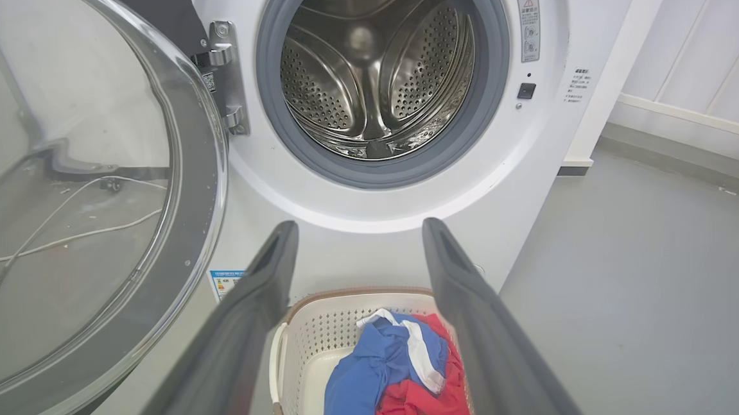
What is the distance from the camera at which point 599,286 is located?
2.588 feet

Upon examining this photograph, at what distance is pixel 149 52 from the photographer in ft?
0.713

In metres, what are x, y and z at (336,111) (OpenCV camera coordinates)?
(-0.087, -0.246, 0.813)

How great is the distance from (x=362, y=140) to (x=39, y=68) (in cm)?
70.3

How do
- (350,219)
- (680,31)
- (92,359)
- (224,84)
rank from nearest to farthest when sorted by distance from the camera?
(92,359), (224,84), (350,219), (680,31)

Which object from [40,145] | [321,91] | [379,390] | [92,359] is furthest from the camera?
[321,91]

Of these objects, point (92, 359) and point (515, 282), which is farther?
point (515, 282)

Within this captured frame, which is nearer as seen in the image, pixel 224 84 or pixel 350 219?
pixel 224 84

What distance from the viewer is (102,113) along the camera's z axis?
0.793 ft

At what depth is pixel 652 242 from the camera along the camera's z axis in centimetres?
93.3

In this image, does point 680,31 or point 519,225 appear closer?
point 519,225

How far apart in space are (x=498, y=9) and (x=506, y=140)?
0.609 ft

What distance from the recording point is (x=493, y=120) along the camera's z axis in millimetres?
473

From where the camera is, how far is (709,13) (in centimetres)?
120.8

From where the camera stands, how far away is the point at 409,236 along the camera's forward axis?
22.34 inches

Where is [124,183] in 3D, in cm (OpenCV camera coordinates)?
(-21.8, -2.2, 27.9)

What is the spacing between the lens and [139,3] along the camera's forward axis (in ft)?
0.839

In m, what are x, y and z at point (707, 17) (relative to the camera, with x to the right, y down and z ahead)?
(1.439, -0.811, 1.218)

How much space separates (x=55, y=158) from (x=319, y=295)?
38.8cm

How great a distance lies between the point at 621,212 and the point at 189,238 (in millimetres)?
1286

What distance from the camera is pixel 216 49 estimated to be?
0.370 meters

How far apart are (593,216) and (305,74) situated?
1010 mm

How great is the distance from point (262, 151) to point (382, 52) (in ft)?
1.488
